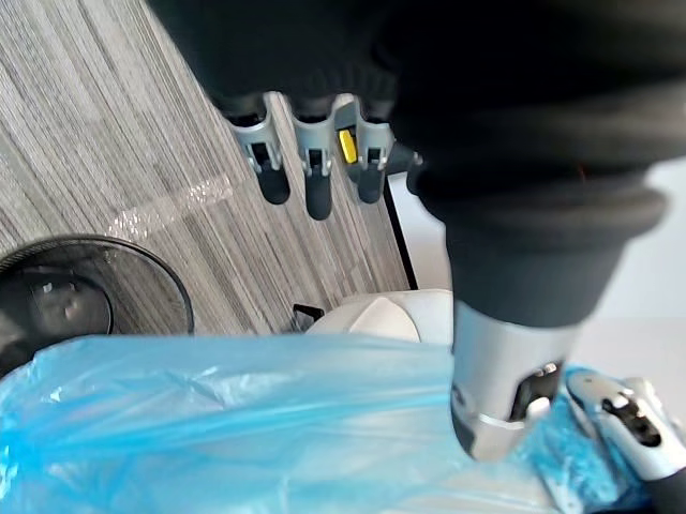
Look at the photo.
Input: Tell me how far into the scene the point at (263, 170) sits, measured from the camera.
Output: That's 0.152 m.
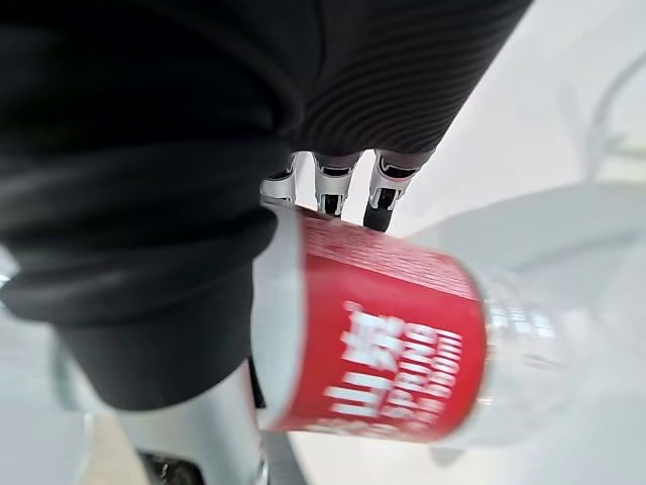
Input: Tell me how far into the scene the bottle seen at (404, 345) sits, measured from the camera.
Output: That's 0.089 m.
